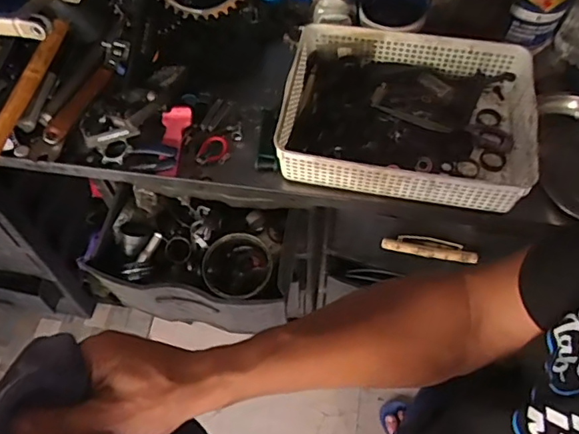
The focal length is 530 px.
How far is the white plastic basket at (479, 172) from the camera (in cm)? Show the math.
Edges: (281, 102), (538, 134)
Real size ≈ 37.4 cm
Apparent size = √((538 - 281)² + (134 - 102)²) = 259 px
Distance = focal length · real size / apparent size = 530 · 37.4 / 259 = 76.5 cm
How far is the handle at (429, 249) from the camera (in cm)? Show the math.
Edges: (381, 240), (478, 256)
Real size ≈ 15.1 cm
Apparent size = √((478 - 381)² + (256 - 240)²) = 98 px
Distance = focal length · real size / apparent size = 530 · 15.1 / 98 = 81.7 cm
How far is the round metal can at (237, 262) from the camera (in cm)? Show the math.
Edges: (200, 266), (273, 266)
Real size ≈ 10.9 cm
Apparent size = 273 - 200 = 73 px
Distance = focal length · real size / apparent size = 530 · 10.9 / 73 = 79.1 cm
